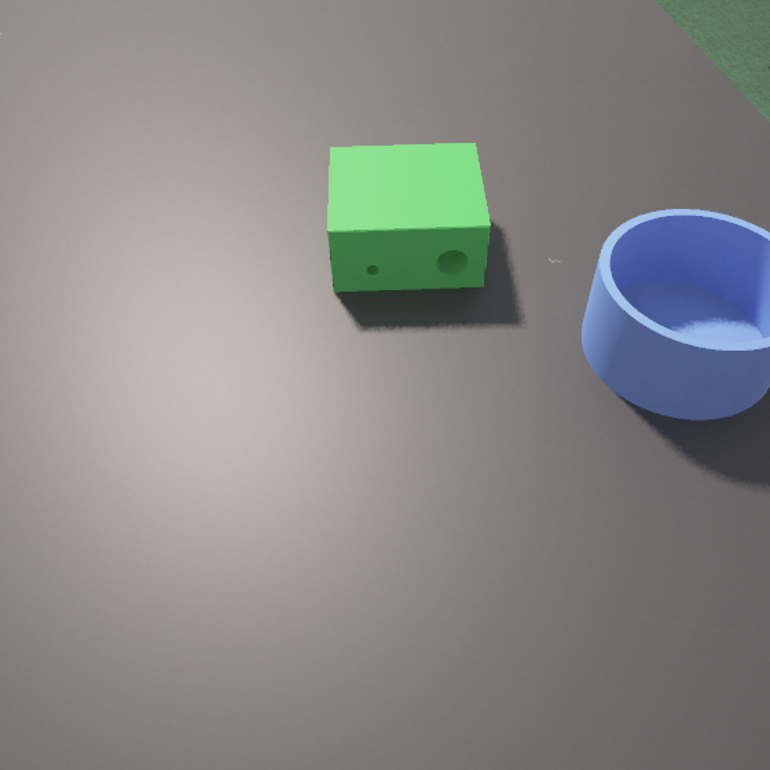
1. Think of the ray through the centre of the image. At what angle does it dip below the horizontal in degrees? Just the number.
50
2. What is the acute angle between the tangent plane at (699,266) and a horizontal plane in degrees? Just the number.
89
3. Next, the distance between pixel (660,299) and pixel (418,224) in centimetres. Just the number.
10.5
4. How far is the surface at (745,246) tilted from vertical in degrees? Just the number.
0
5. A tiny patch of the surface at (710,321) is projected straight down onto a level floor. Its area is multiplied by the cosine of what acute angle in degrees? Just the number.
0
